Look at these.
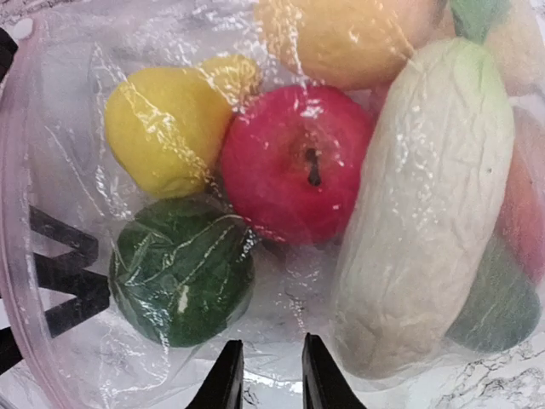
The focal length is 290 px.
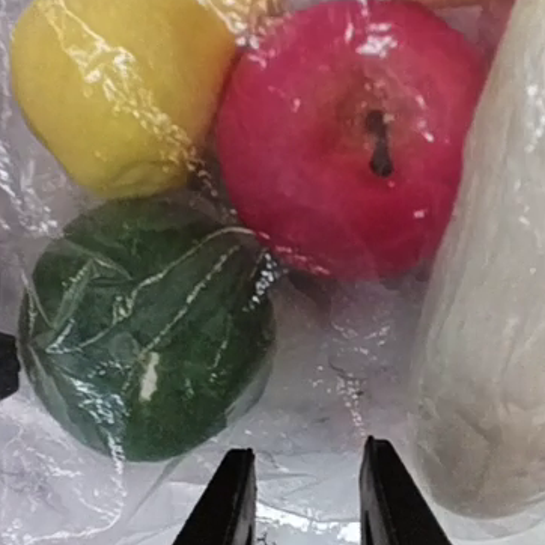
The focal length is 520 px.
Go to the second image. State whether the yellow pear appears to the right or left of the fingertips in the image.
left
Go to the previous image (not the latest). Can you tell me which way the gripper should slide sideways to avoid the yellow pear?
right
